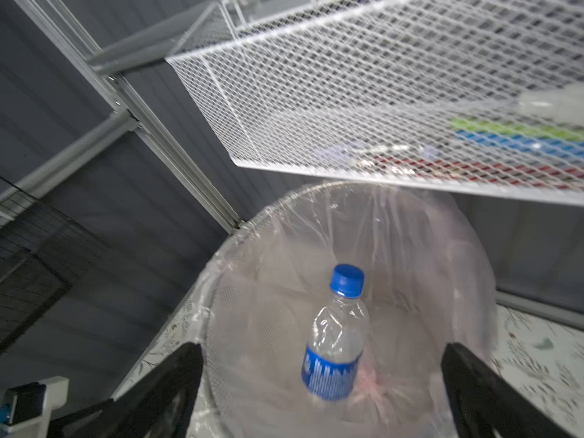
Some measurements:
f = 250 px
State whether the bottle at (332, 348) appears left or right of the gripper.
right
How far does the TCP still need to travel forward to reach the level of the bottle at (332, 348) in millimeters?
94
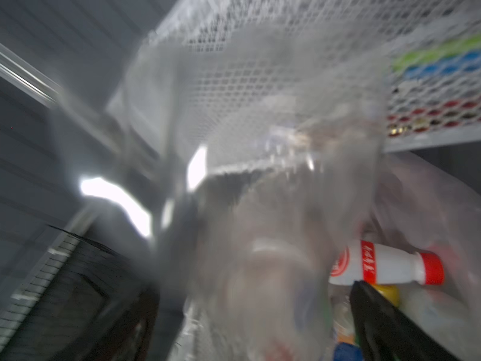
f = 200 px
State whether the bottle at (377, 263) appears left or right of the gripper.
right
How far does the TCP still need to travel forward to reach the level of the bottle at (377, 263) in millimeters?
90
